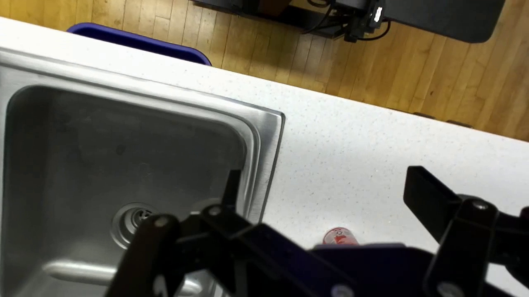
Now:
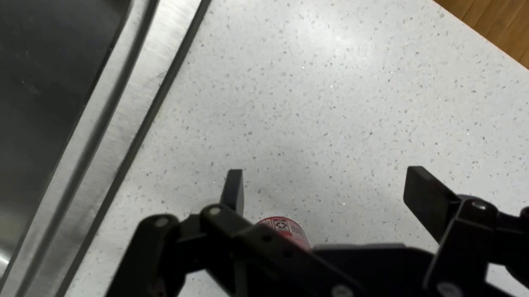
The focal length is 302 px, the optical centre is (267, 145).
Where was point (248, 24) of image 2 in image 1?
[300, 147]
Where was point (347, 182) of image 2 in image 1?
[366, 201]
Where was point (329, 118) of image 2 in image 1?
[349, 175]
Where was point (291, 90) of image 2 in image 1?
[327, 169]
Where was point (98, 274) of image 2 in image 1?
hidden
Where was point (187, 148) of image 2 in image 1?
[285, 208]
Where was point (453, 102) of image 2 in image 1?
[409, 149]
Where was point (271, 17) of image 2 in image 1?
[309, 140]
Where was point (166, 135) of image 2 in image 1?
[274, 205]
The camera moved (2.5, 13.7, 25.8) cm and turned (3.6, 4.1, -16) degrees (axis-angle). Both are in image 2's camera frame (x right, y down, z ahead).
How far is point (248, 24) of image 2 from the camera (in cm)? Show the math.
In image 1: (300, 147)
Lens distortion: small
With the camera's turn undone = (300, 147) rotated by (-3.6, -4.1, 16) degrees = (274, 172)
Shift in y = 172 - 24 = 148 px
Pixels from centre = 172 - 145 = 27 px
Depth = (focal length * move down - pixels from centre * move ahead) / shift = (302 * 13.7 - 27 * 25.8) / 148 = (4137.4 - 696.6) / 148 = 3440.8 / 148 = 23.2 cm
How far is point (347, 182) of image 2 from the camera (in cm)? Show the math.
In image 1: (366, 201)
Lens distortion: small
With the camera's turn undone = (366, 201) rotated by (-3.6, -4.1, 16) degrees = (323, 242)
Shift in y = 242 - 182 = 60 px
Pixels from centre = 242 - 145 = 97 px
Depth = (focal length * move down - pixels from centre * move ahead) / shift = (302 * 13.7 - 97 * 25.8) / 60 = (4137.4 - 2502.6) / 60 = 1634.8 / 60 = 27.2 cm
